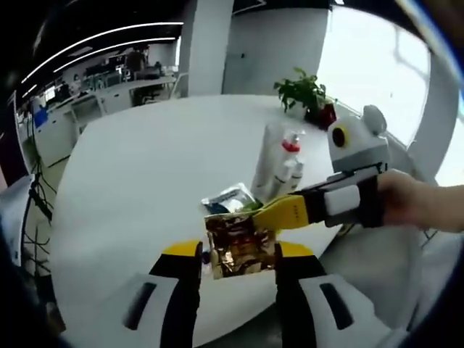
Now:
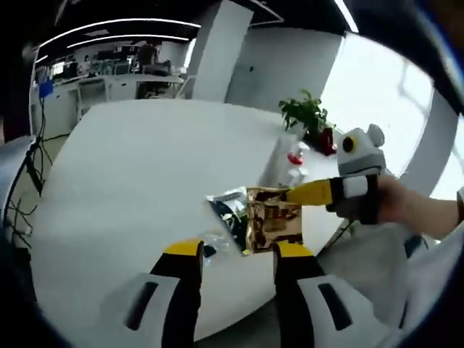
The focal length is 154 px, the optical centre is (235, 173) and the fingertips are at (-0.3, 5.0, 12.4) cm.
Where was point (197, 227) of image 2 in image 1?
[195, 230]
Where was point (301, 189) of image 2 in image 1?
[272, 210]
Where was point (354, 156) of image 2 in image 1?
[348, 152]
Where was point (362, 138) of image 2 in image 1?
[356, 128]
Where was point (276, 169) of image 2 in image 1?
[270, 160]
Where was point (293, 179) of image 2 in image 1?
[290, 169]
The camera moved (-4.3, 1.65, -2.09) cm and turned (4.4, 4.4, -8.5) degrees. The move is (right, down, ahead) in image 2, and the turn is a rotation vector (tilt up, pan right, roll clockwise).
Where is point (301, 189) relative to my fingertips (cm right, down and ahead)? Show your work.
Same point in image 1: (272, 210)
Lens distortion: too large to triangulate
Depth by eye ~ 14.2 cm
Right of the camera ~ 6.6 cm
Down from the camera ~ 1.6 cm
Offset = (right, down, depth) - fingertips = (6.6, 1.6, 14.2) - (-0.3, 5.0, 12.4) = (6.9, -3.4, 1.8) cm
Is that point where the fingertips would close? no
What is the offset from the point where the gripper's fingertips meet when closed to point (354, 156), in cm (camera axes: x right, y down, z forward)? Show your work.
Same point in image 1: (348, 152)
Lens distortion: too large to triangulate
Depth by eye ~ 17.1 cm
Right of the camera ~ 17.2 cm
Down from the camera ~ -2.4 cm
Offset = (right, down, depth) - fingertips = (17.2, -2.4, 17.1) - (-0.3, 5.0, 12.4) = (17.5, -7.4, 4.7) cm
Is that point where the fingertips would close? no
